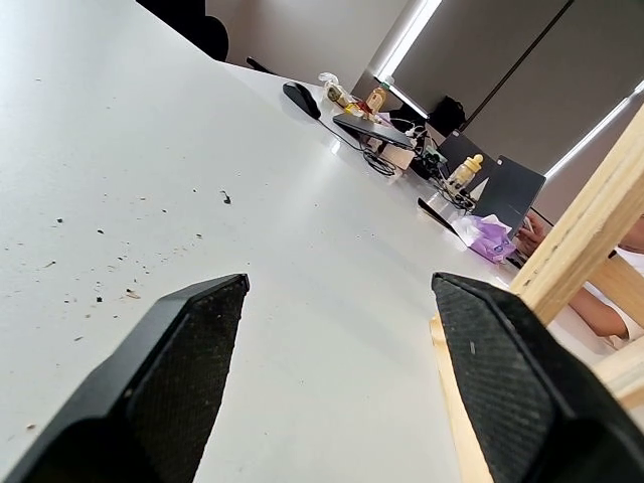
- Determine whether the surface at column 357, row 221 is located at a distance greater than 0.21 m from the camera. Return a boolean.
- True
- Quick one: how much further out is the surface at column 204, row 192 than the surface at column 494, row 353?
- The depth offset of the surface at column 204, row 192 relative to the surface at column 494, row 353 is 0.159 m.
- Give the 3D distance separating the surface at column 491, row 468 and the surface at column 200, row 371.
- In the real scene, the surface at column 491, row 468 and the surface at column 200, row 371 are separated by 0.069 m, point to point.
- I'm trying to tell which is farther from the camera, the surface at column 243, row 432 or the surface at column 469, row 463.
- Seen from the camera, of the surface at column 243, row 432 and the surface at column 469, row 463 the further one is the surface at column 469, row 463.
